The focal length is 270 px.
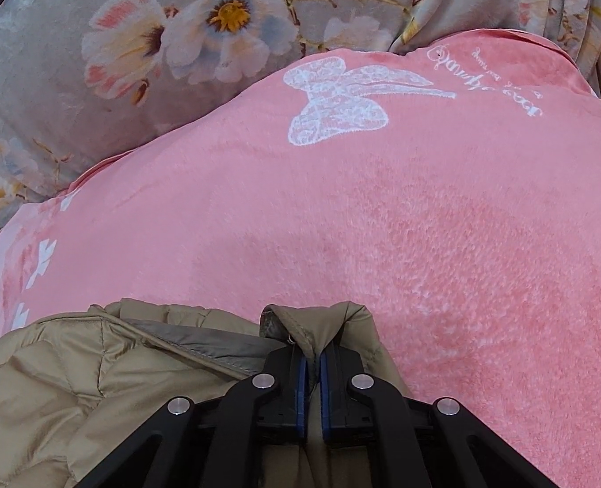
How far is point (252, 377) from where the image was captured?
79 millimetres

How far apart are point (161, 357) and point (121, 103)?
0.473 m

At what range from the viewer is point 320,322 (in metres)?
0.107

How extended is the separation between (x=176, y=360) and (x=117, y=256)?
0.585 ft

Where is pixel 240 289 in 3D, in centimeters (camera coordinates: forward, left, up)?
(16.6, 3.8, -2.8)

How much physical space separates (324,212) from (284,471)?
0.157m

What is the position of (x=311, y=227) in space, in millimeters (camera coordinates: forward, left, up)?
(183, -7, 11)

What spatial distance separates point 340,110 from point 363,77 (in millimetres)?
117

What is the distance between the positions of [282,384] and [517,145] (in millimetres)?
264

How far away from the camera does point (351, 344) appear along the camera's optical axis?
0.110m

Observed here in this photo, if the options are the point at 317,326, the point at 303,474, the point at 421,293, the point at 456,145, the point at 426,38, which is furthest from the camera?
the point at 426,38

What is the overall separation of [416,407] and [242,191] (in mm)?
213

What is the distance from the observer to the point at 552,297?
97mm

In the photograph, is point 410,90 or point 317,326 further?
point 410,90

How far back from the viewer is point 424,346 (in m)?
0.110

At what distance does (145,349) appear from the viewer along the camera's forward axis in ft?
0.485

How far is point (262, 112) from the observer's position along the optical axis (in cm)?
34.1

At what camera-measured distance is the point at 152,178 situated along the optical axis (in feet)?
1.044

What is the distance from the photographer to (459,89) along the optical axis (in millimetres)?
294

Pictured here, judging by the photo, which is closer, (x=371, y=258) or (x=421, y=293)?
(x=421, y=293)

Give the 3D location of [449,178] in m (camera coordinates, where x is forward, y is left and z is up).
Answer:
(0.174, -0.107, 0.050)

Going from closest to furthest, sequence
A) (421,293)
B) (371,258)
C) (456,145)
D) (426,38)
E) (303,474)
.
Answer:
(303,474) → (421,293) → (371,258) → (456,145) → (426,38)

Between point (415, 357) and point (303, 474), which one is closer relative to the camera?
point (303, 474)
